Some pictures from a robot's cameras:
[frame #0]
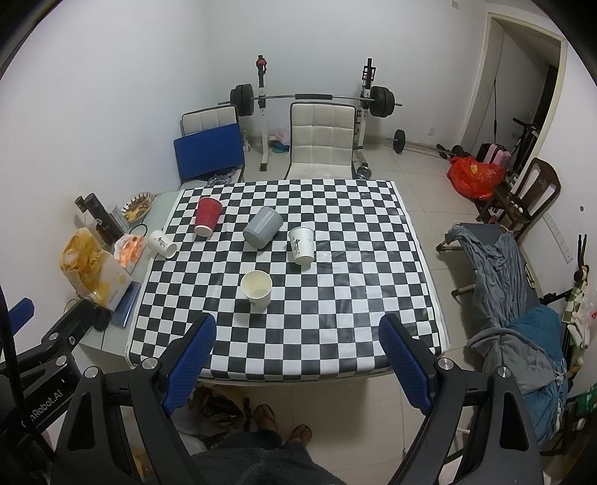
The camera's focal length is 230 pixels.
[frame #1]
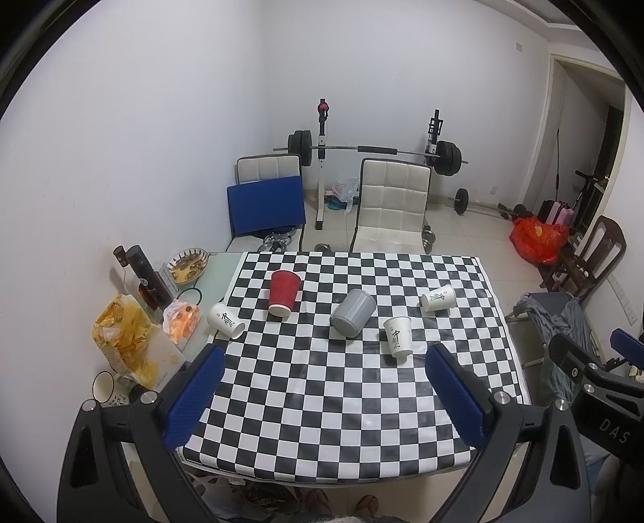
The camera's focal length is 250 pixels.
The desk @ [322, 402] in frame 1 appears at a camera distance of 0.506 m.
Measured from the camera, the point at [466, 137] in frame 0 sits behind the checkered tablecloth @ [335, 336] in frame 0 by 1.643 m.
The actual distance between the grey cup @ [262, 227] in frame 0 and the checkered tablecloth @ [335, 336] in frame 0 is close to 0.353 m.
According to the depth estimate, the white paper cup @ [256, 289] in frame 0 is 0.525 m from the camera.
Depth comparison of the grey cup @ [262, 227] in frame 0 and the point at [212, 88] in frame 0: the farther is the point at [212, 88] in frame 0.
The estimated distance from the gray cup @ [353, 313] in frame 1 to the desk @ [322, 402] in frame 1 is 0.227 m.
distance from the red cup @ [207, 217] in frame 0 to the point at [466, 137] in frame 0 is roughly 3.294 m
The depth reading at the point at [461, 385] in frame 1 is 0.081 m.
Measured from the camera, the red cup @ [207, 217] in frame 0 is 0.687 m away.
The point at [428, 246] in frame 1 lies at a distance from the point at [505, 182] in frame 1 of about 1.637 m.
